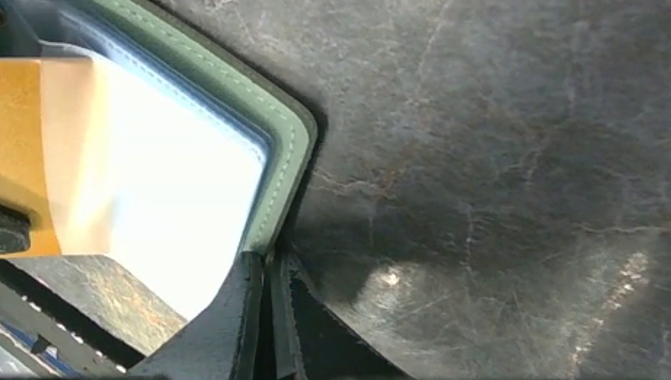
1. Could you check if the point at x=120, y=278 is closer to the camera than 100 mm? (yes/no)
no
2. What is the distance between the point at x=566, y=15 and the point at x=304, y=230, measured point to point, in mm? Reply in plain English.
The point at x=566, y=15 and the point at x=304, y=230 sit about 75 mm from each other.
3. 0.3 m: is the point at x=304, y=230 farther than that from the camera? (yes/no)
no
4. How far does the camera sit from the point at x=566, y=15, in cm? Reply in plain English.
Relative to the camera, the point at x=566, y=15 sits at a depth of 8.0 cm.
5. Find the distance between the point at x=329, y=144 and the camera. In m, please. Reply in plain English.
The point at x=329, y=144 lies at roughly 0.117 m from the camera.
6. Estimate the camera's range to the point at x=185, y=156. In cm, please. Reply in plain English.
From where the picture was taken, the point at x=185, y=156 is about 13.8 cm away.
